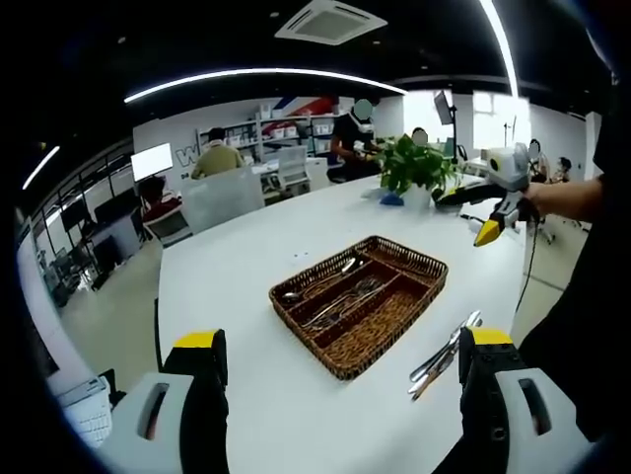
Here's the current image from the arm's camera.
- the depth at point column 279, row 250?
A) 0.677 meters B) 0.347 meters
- A) 0.677 meters
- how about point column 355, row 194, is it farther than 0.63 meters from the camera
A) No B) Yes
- B) Yes
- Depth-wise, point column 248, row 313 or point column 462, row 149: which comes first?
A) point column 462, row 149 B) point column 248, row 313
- B) point column 248, row 313
